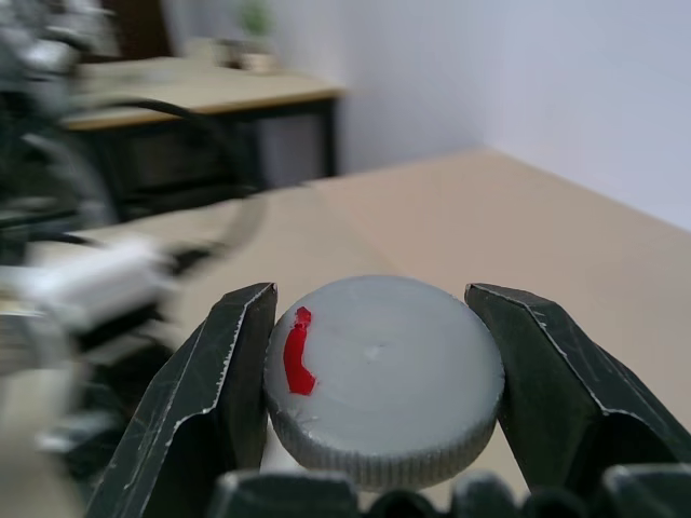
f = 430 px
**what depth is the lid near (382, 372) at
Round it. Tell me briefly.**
About 0.08 m from the camera.

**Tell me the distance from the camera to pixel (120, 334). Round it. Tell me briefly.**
Close to 0.20 m.

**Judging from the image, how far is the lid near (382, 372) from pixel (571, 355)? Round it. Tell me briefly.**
Best guess: 0.03 m.

